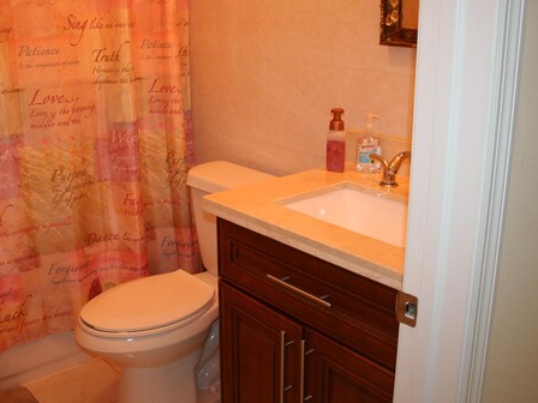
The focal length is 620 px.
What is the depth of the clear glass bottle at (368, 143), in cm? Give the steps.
Edge pixels: (371, 113), (367, 172)
True size ≈ 17.6 cm
Apparent size = √((371 - 367)² + (172 - 113)²) = 59 px
Depth = focal length · true size / apparent size = 620 · 17.6 / 59 = 184.9 cm
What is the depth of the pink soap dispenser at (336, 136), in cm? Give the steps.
Edge pixels: (338, 107), (335, 172)
True size ≈ 19.5 cm
Apparent size = √((338 - 335)² + (172 - 107)²) = 65 px
Depth = focal length · true size / apparent size = 620 · 19.5 / 65 = 186.0 cm
